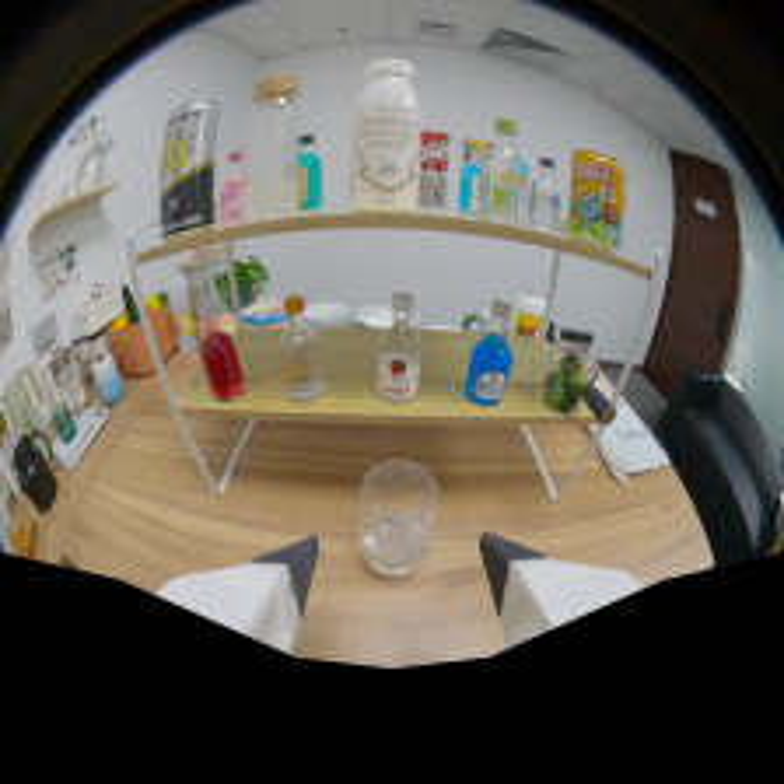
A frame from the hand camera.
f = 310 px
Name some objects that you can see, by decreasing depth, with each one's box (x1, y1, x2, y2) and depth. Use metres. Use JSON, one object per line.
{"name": "white bottle", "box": [168, 273, 200, 354], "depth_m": 0.648}
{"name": "two-tier shelf rack", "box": [126, 214, 662, 500], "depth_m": 0.364}
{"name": "clear drinking glass", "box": [357, 458, 438, 578], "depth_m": 0.292}
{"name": "blue liquid bottle", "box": [466, 301, 514, 406], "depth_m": 0.262}
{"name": "clear glass bottle", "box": [280, 294, 326, 402], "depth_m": 0.259}
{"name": "clear glass bottle", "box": [189, 280, 245, 402], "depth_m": 0.257}
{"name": "clear glass bottle", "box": [378, 294, 420, 402], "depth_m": 0.255}
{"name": "pink bottle", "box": [220, 150, 245, 228], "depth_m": 0.255}
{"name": "clear glass bottle", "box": [532, 158, 560, 234], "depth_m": 0.252}
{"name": "clear glass bottle", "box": [298, 133, 322, 214], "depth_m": 0.251}
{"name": "red liquid bottle", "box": [200, 332, 245, 399], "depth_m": 0.251}
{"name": "blue liquid bottle", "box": [458, 140, 486, 217], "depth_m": 0.248}
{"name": "clear glass bottle", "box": [483, 119, 528, 224], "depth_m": 0.167}
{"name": "yellow beverage can", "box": [567, 150, 626, 248], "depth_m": 0.155}

